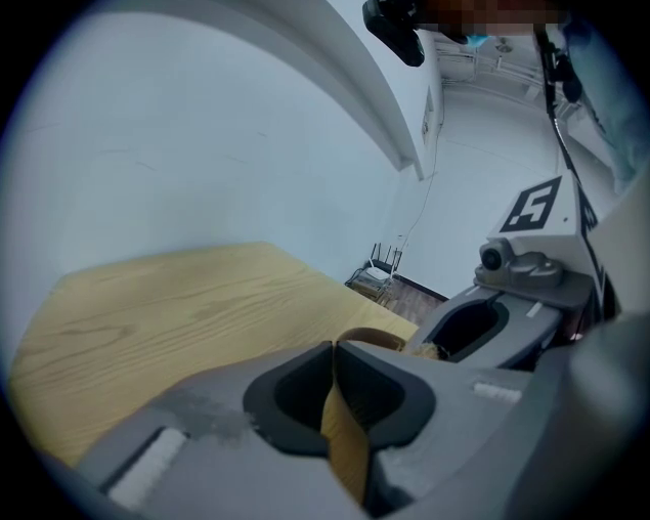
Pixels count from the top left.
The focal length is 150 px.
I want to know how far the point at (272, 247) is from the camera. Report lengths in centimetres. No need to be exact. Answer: I'd estimate 44 centimetres.
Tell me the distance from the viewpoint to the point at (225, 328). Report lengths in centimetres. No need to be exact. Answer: Depth: 16 centimetres.
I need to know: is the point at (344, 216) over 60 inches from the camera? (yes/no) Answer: No.
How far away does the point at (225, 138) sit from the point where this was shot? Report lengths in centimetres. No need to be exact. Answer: It's 28 centimetres away.
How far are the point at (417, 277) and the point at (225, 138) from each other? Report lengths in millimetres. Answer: Close to 2128 millimetres.
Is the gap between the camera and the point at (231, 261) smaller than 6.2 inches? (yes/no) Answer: No.
